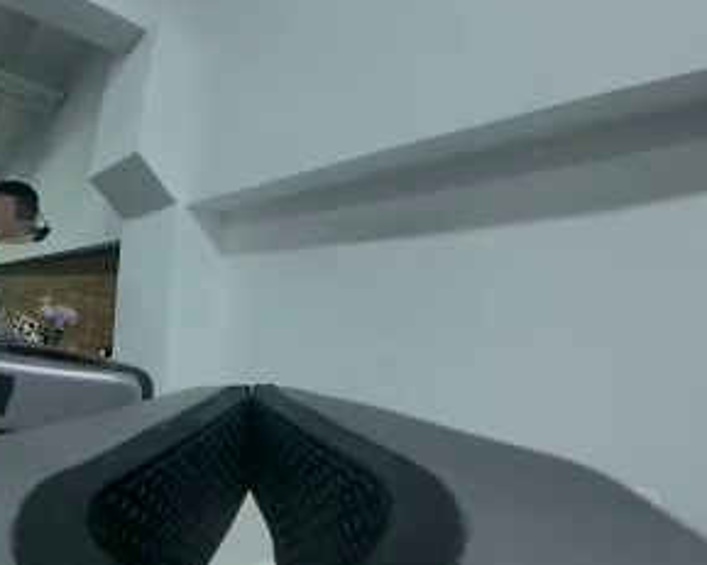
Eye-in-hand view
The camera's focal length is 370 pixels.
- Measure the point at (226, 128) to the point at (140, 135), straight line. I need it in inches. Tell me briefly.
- A string stretched from the point at (226, 128) to the point at (140, 135) would measure 11.7 inches.
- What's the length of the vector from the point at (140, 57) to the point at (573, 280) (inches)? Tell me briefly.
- The point at (140, 57) and the point at (573, 280) sit about 62.0 inches from each other.
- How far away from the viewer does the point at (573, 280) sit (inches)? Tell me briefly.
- The estimated depth of the point at (573, 280) from the camera is 29.6 inches.
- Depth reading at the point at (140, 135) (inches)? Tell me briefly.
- Measured from the camera, the point at (140, 135) is 40.1 inches away.
